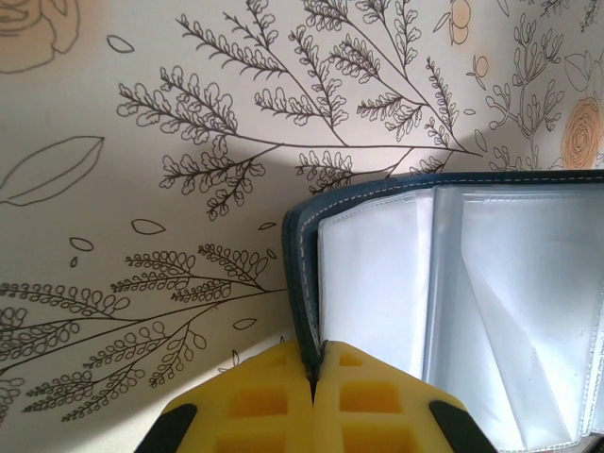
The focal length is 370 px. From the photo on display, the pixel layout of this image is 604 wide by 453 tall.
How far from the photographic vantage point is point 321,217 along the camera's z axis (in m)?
0.09

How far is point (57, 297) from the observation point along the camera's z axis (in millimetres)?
75

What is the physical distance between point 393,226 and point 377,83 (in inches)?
1.68

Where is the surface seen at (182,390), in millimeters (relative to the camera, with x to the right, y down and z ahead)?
(-32, 42, 94)

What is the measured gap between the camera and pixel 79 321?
78 millimetres

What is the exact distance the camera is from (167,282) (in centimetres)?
8.6

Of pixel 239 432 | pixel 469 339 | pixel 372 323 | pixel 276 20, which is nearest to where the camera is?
pixel 239 432

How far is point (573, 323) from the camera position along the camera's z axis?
0.15 m

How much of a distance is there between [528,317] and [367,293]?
79mm

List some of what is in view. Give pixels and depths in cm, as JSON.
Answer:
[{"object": "card holder", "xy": [300, 274], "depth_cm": 8.0}]

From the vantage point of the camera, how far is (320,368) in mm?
78

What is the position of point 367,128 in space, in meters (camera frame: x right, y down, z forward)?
(0.018, -0.029, 0.108)

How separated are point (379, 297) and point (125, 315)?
73 mm

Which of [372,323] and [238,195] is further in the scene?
[372,323]

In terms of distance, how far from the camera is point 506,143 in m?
0.15

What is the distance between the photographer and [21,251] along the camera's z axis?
7.0 centimetres

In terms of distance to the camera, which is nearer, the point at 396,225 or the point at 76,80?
the point at 76,80
